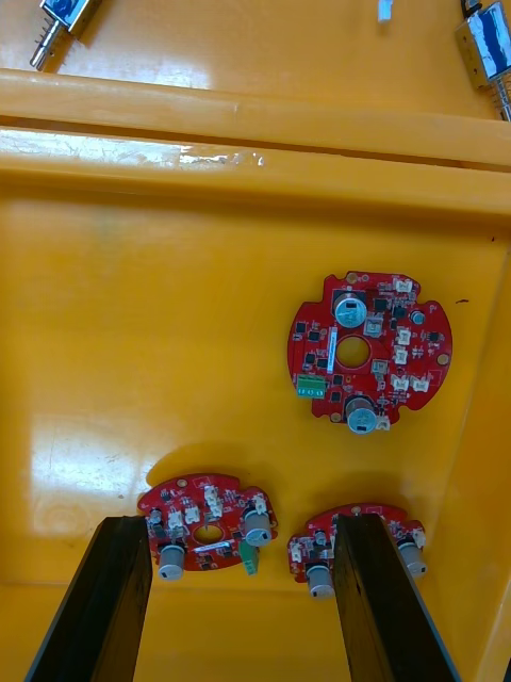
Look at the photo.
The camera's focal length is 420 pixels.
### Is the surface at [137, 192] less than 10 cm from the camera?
No

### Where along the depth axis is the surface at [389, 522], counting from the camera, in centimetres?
26.8 cm

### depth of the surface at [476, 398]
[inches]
10.0 in

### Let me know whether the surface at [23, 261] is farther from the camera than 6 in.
Yes

